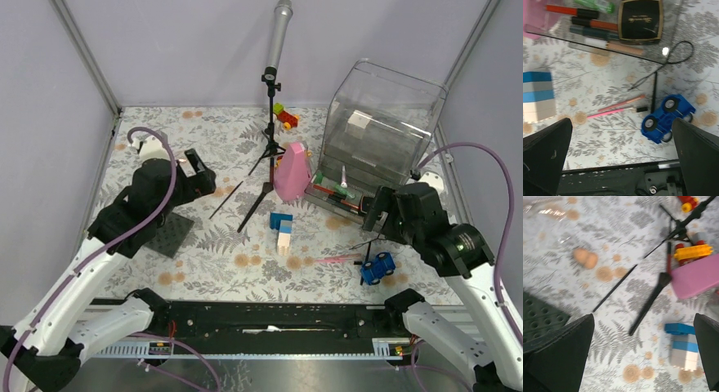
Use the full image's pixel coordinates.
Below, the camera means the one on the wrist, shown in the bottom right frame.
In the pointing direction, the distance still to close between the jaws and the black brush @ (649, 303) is 19cm.
